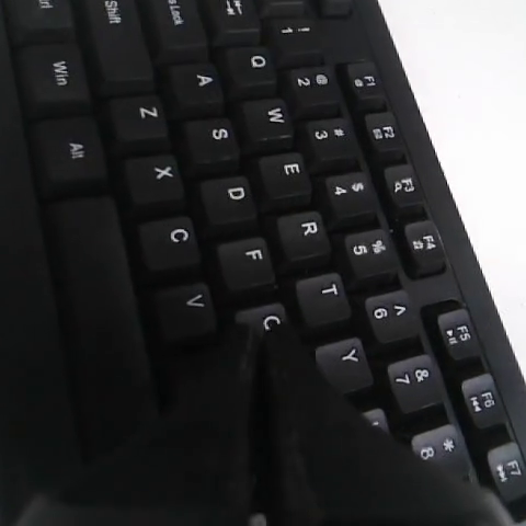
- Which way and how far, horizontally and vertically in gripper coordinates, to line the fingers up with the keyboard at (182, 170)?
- Move the gripper 21 millimetres left and 38 millimetres up.
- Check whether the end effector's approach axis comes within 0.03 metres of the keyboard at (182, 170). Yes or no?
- No
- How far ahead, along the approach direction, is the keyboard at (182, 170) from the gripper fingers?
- Looks like 52 millimetres.
